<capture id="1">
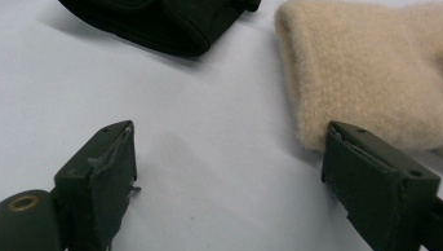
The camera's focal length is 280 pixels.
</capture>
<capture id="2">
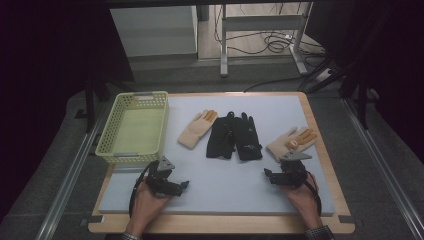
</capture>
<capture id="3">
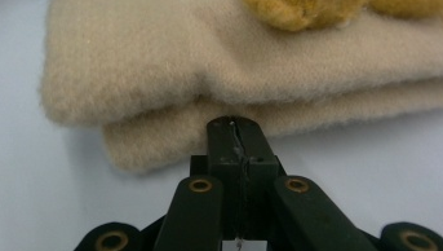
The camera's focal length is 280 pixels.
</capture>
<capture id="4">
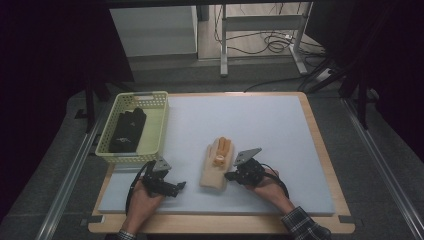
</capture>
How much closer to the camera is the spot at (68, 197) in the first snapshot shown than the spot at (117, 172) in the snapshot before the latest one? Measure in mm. 43 millimetres.
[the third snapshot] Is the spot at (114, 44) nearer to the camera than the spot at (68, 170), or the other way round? The spot at (114, 44).
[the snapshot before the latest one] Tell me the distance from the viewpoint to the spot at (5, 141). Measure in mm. 125 millimetres.
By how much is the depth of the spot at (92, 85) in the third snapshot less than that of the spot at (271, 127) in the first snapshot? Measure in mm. 41 millimetres.
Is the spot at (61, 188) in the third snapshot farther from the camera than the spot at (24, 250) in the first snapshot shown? Yes.
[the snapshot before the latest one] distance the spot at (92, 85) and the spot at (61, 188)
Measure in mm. 61 millimetres.
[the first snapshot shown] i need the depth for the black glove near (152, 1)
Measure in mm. 121 millimetres.
